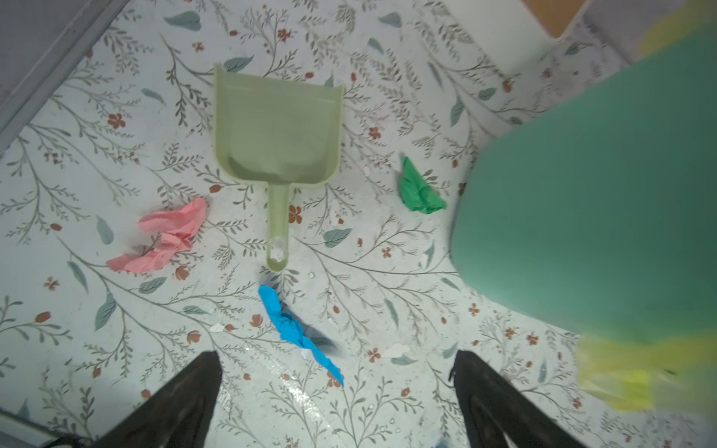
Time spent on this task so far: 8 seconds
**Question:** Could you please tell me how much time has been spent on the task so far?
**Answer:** 8 seconds

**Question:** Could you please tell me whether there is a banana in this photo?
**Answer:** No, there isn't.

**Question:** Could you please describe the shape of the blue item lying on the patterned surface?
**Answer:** It is a long, thin, twisted strip.

**Question:** What is the fingertip distance to the dustpan at column 277, row 128 in meters? Reply in plain English.
**Answer:** Distance from the claw tips to the dustpan at column 277, row 128 is estimated at 0.232 m.

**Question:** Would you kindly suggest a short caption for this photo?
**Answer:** Tidying scraps on a floral surface

